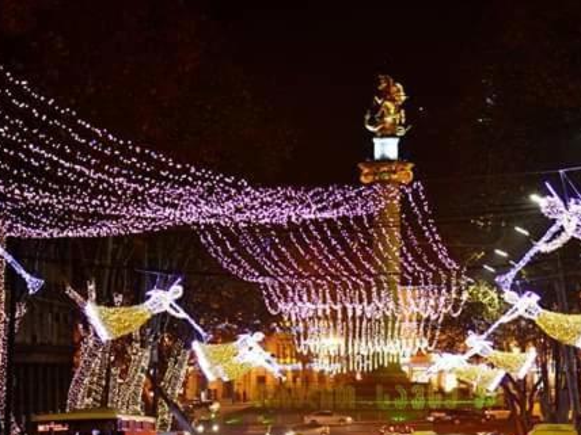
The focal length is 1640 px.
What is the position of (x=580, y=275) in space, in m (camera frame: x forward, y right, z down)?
(63.01, 11.15, 2.24)

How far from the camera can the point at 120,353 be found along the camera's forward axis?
202 feet

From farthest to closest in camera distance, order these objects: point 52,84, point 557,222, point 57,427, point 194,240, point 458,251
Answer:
point 458,251
point 194,240
point 557,222
point 57,427
point 52,84

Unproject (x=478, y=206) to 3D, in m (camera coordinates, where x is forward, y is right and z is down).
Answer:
(59.00, 6.76, -0.39)

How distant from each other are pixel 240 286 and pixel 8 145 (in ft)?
97.7

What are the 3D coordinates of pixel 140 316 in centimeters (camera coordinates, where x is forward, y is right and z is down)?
(4962, -454, 300)

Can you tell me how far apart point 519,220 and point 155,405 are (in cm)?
1534

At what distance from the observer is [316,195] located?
1899 inches

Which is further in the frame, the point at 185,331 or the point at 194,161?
the point at 185,331

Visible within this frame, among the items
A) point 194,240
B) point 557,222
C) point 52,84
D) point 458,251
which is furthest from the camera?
point 458,251

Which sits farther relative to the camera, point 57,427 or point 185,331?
point 185,331

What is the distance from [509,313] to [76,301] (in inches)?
748

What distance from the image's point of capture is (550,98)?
41.1 metres

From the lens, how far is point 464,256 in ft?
239

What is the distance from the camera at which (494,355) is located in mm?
68904

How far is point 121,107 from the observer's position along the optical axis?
3759 centimetres

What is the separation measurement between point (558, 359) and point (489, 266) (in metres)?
5.87

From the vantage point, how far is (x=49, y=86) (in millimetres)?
32501

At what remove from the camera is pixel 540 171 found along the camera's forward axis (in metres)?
49.4

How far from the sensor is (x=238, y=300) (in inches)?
2641

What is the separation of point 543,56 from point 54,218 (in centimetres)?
1424

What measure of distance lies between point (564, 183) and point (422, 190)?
19.3 m

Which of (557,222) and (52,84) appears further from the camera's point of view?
(557,222)
